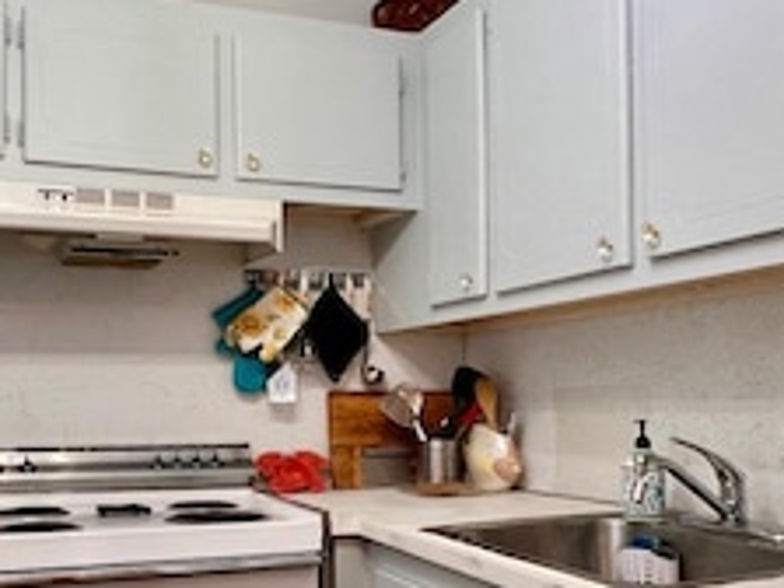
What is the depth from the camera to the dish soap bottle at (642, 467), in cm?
192.2
